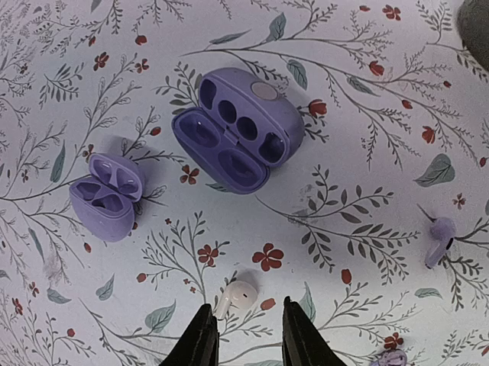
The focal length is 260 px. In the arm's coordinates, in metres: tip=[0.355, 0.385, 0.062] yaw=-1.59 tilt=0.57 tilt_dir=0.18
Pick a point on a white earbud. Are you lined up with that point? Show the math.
White earbud: pixel (240, 293)
Where the gripper would land: (260, 281)
Error right in the image ≈ -0.012 m
Error up in the image ≈ -0.008 m
Image right, in the arm's axes = (cos(yaw), sin(yaw)) = (cos(-1.59), sin(-1.59)) = (-0.019, -1.000)
Image up, in the arm's axes = (-sin(yaw), cos(yaw)) = (1.000, -0.019)
Move = error right · image right + error up · image up = -0.012 · (-0.019, -1.000) + (-0.008) · (1.000, -0.019) = (-0.008, 0.012) m
Target = tip + move = (0.355, 0.385) + (-0.008, 0.012) = (0.347, 0.397) m
Distance to move = √((-0.008)² + 0.012²) = 0.014 m
Lined up (within 0.02 m)? 0.014 < 0.02, so yes
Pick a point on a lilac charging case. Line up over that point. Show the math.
Lilac charging case: pixel (245, 130)
Where the gripper would land: (260, 281)
Error right in the image ≈ -0.004 m
Error up in the image ≈ 0.083 m
Image right, in the arm's axes = (cos(yaw), sin(yaw)) = (cos(-1.59), sin(-1.59)) = (-0.019, -1.000)
Image up, in the arm's axes = (-sin(yaw), cos(yaw)) = (1.000, -0.019)
Move = error right · image right + error up · image up = -0.004 · (-0.019, -1.000) + 0.083 · (1.000, -0.019) = (0.083, 0.002) m
Target = tip + move = (0.355, 0.385) + (0.083, 0.002) = (0.438, 0.387) m
Distance to move = √(0.083² + 0.002²) = 0.083 m
Lined up before the move (within 0.02 m)? 0.083 ≥ 0.02, so no
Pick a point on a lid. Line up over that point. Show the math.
Lid: pixel (119, 173)
Where the gripper would land: (260, 281)
Error right in the image ≈ -0.082 m
Error up in the image ≈ 0.065 m
Image right, in the arm's axes = (cos(yaw), sin(yaw)) = (cos(-1.59), sin(-1.59)) = (-0.019, -1.000)
Image up, in the arm's axes = (-sin(yaw), cos(yaw)) = (1.000, -0.019)
Move = error right · image right + error up · image up = -0.082 · (-0.019, -1.000) + 0.065 · (1.000, -0.019) = (0.067, 0.081) m
Target = tip + move = (0.355, 0.385) + (0.067, 0.081) = (0.422, 0.466) m
Distance to move = √(0.067² + 0.081²) = 0.105 m
Lined up before the move (within 0.02 m)? 0.105 ≥ 0.02, so no
